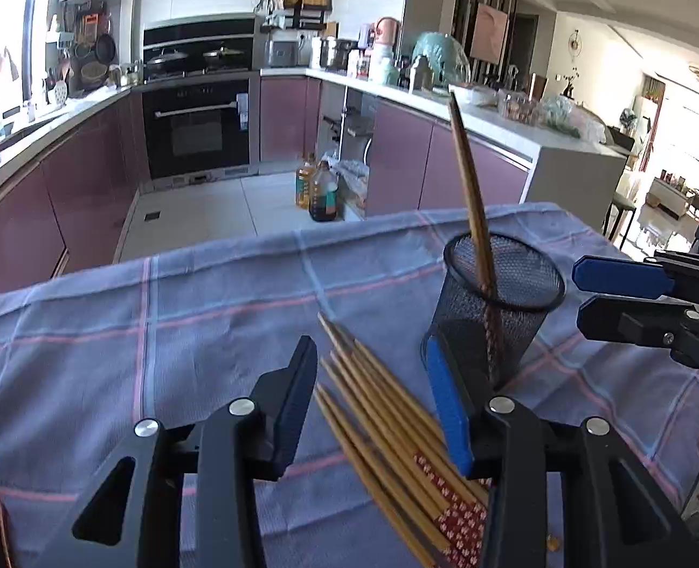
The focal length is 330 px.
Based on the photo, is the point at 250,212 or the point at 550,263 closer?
the point at 550,263

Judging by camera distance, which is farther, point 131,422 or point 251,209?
point 251,209

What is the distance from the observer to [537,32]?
2831mm

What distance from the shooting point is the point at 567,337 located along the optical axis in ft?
0.904

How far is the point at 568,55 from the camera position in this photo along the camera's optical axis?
3.044m

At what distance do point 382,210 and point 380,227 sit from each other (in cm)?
109.3

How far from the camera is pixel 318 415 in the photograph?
0.701 ft

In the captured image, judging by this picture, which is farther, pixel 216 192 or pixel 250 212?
pixel 216 192

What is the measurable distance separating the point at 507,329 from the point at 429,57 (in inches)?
66.16

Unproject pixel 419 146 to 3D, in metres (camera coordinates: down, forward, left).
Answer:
(-0.484, 1.080, -0.244)

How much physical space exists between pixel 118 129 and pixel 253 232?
1.124 metres

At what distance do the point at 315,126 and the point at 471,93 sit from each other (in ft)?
4.669

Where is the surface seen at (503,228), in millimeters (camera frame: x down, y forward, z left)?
(-77, 429, -217)

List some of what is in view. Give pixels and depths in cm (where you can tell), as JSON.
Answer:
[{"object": "black mesh cup", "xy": [502, 309]}, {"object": "blue checked cloth", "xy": [152, 330], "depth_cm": 24.8}, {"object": "kitchen floor", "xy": [205, 212], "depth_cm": 185.6}]

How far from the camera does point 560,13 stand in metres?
2.636

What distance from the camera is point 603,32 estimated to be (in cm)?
279.2

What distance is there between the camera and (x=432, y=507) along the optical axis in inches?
6.39

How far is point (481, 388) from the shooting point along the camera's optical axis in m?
0.084
